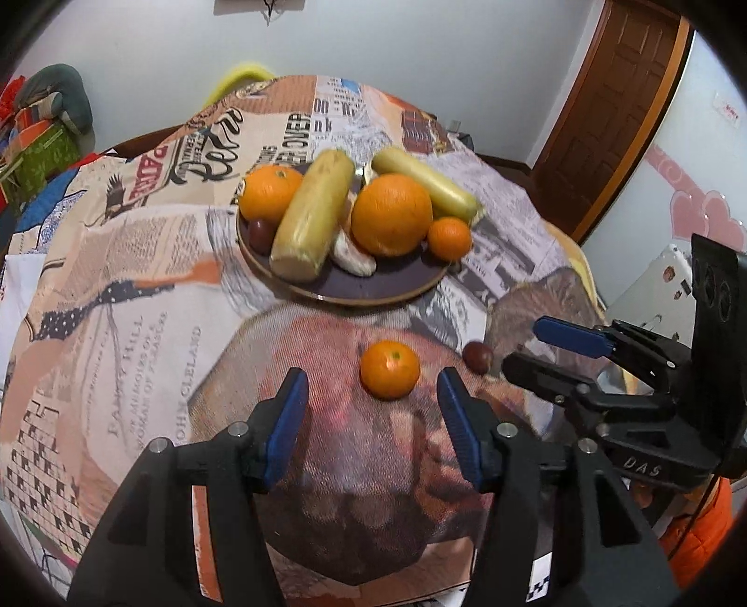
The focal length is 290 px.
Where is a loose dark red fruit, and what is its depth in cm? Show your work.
Location: (478, 357)
Endpoints: (470, 371), (484, 343)
Size in the image = √((484 - 470)² + (371 - 343)²) = 31 px
Physical size ≈ 2.1 cm
Distance from the camera = focal length · physical size / size in the image = 290 · 2.1 / 31 = 19.6 cm
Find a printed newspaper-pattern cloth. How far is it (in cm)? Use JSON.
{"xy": [139, 279], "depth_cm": 16.6}
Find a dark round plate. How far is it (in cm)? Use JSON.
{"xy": [373, 290], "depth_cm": 21.1}
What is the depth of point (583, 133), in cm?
136.4
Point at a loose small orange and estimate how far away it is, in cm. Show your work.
Location: (390, 368)
Endpoints: (359, 370), (420, 370)
Size in the image = 420 - 359 = 61 px
Physical size ≈ 3.4 cm
Distance from the camera = focal length · physical size / size in the image = 290 · 3.4 / 61 = 16.2 cm
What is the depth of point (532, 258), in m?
0.305
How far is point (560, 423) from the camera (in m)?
0.160
